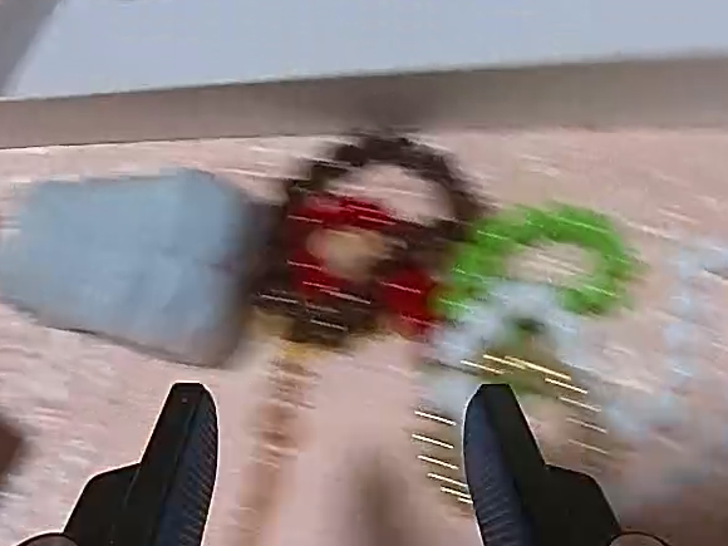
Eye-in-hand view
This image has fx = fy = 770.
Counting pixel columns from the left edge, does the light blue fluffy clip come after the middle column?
no
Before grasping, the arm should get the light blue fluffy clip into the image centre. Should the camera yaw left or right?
left
